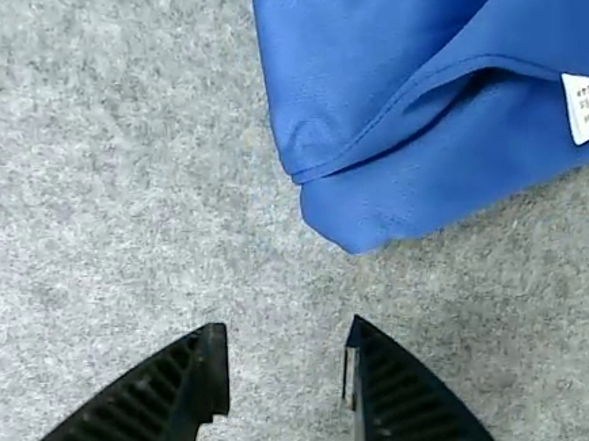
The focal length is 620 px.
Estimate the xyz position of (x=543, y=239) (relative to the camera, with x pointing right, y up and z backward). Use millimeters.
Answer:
(87, -7, -223)

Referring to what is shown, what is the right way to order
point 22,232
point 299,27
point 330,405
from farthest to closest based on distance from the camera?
point 330,405 → point 22,232 → point 299,27

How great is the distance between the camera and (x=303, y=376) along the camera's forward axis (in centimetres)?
23.4

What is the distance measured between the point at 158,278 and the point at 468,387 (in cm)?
12.6

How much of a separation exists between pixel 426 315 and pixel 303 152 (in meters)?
0.081

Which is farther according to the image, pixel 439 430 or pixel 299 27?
pixel 299 27

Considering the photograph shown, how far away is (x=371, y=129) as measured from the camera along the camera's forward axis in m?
0.187

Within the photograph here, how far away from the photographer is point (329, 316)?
22.6 cm

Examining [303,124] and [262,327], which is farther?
[262,327]

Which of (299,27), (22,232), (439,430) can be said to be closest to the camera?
(439,430)

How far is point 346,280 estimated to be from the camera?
0.729 feet

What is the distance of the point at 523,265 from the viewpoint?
0.226 m

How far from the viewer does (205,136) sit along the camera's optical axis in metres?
0.201

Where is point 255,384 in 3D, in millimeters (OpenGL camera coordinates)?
(-15, -63, -234)

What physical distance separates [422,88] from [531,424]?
0.147 meters

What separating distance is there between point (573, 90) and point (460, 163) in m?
0.040

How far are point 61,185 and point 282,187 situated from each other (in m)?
0.074

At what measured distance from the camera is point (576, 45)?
189mm

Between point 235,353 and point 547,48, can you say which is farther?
point 235,353

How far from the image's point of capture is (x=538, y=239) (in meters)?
0.223

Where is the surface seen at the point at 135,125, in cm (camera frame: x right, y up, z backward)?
(-5.2, 3.1, -19.8)

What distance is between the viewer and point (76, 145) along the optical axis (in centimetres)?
19.8
